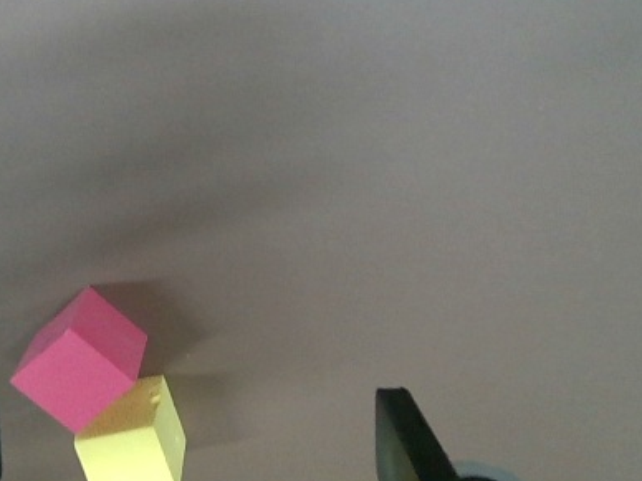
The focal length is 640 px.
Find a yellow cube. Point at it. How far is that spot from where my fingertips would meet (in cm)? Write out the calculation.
Where the fingertips would meet: at (188, 397), depth ≈ 16.4 cm
Yellow cube: at (131, 443), depth ≈ 43.3 cm
Forward = object depth − fingertip depth = 43.3 − 16.4 = 26.9 cm
Right of the fingertips ≈ -5.6 cm
Down from the fingertips ≈ 13.0 cm
Straight-line distance = √(forward² + right² + down²) = √(26.9² + (-5.6)² + 13.0²) = 30.4 cm
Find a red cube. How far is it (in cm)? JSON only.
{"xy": [80, 357], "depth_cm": 41.3}
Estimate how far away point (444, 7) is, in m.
0.396
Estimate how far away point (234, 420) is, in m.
0.495
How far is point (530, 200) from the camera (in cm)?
43.3
